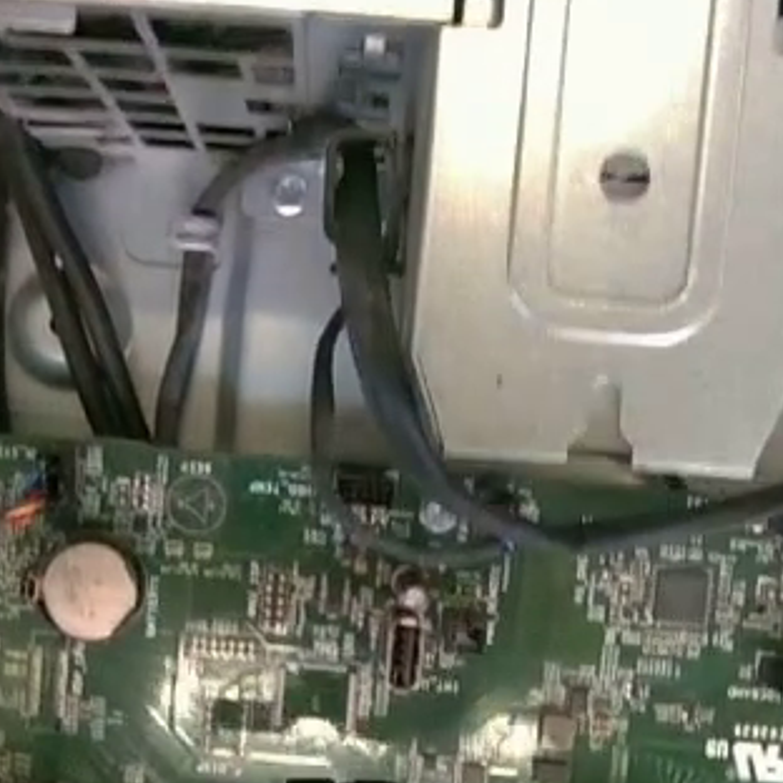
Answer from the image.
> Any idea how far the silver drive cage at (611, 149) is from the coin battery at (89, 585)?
13.2cm
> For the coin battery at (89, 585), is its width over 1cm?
yes
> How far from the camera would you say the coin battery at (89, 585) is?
About 20.4cm from the camera.
